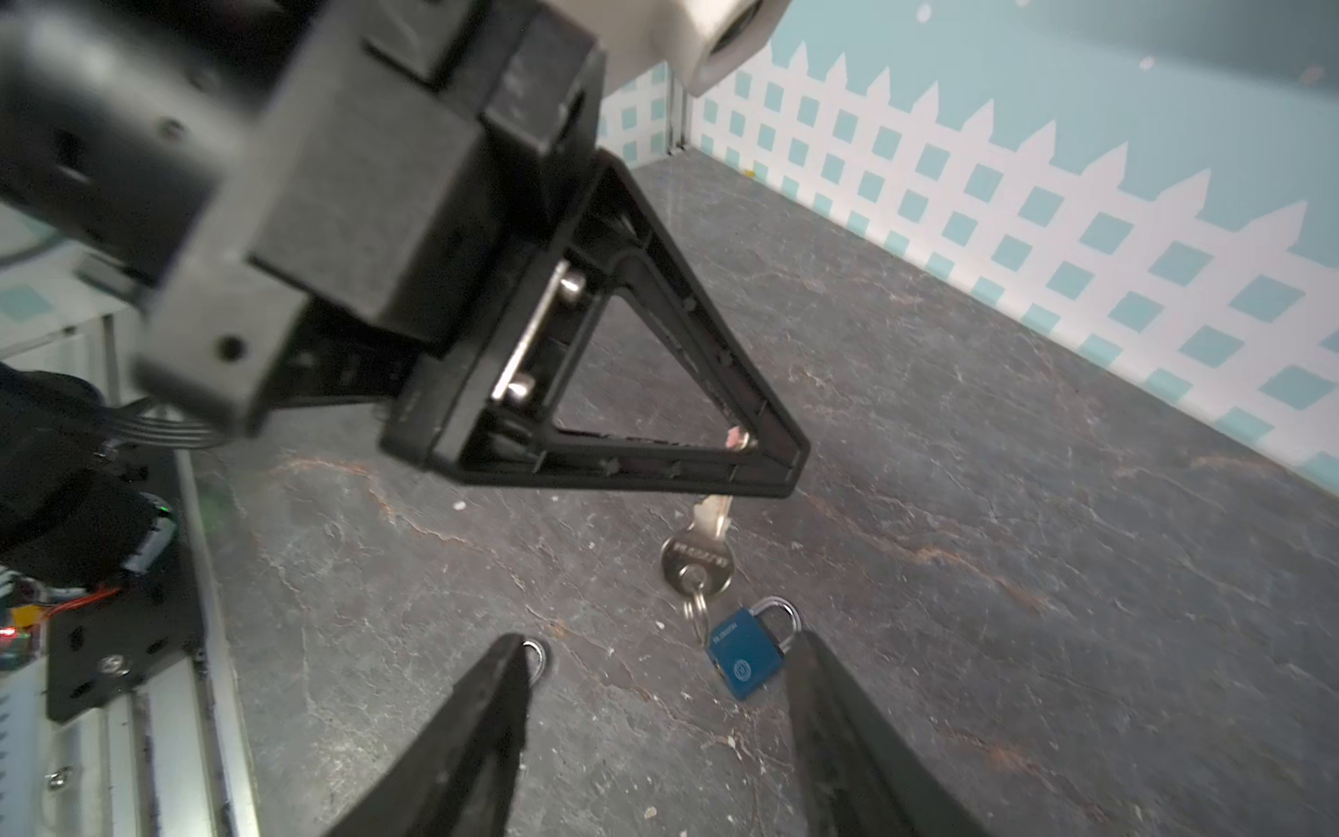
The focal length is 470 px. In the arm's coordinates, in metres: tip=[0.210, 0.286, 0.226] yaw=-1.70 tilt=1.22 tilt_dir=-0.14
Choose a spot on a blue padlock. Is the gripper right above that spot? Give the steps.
Blue padlock: at (746, 655)
Going straight down, the gripper lands at: (641, 795)
Gap right in the picture: about 0.063 m
Gap up in the picture: about 0.062 m
Picture right, in the arm's axes = (cos(yaw), sin(yaw)) = (cos(-1.70), sin(-1.70)) = (-0.129, -0.992)
Picture up, in the arm's axes = (-sin(yaw), cos(yaw)) = (0.992, -0.129)
Move = gap right * picture right + gap up * picture up = 0.063 * (-0.129, -0.992) + 0.062 * (0.992, -0.129) = (0.053, -0.070) m
New position = tip + move = (0.210, 0.286) + (0.053, -0.070) = (0.263, 0.216) m
Distance to move = sqrt(0.053^2 + (-0.070)^2) = 0.088 m
Lined up (within 0.02 m)? 0.088 >= 0.02, so no
